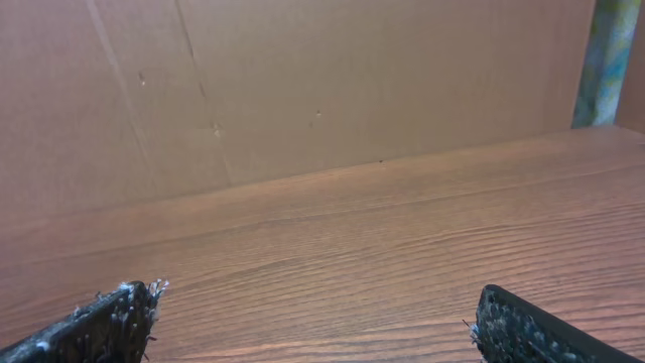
Input: distance from camera to the surface at (x=361, y=253)? In meters, please.
Output: 0.399 meters
Input: Find the distance between the surface at (x=520, y=178) and the camera. In meters, please.
Output: 0.490 meters
Input: how far the surface at (x=122, y=122) from the surface at (x=418, y=126)
In meters, please.
Output: 0.548 meters
Input: If you measured straight from the surface at (x=198, y=147) to the surface at (x=520, y=178) with a ruler, what would you get? In meters, please.
Output: 0.552 meters
Input: Camera distance of the surface at (x=122, y=122)? In meters, please.
Output: 0.595 meters
